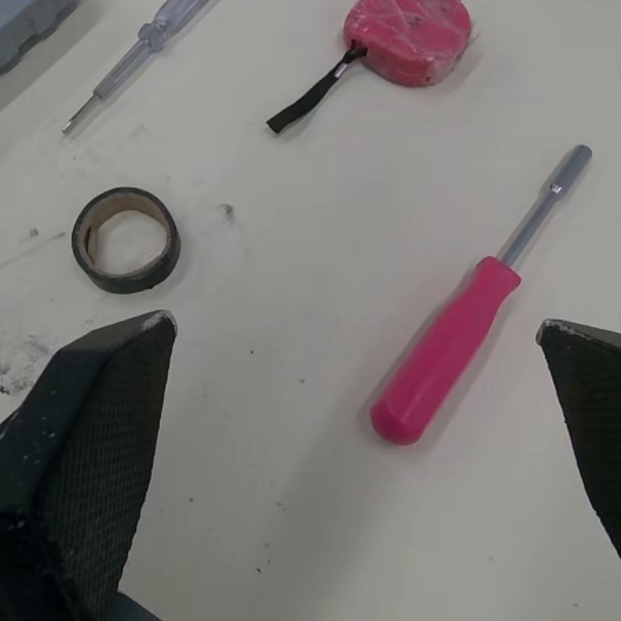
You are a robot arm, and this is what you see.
- Which side of the image centre is crowded by the dark tape roll, left or right?
= left
- Is the dark tape roll less or more of a hazard to an arm working on the right side of the view than to one on the left?
= less
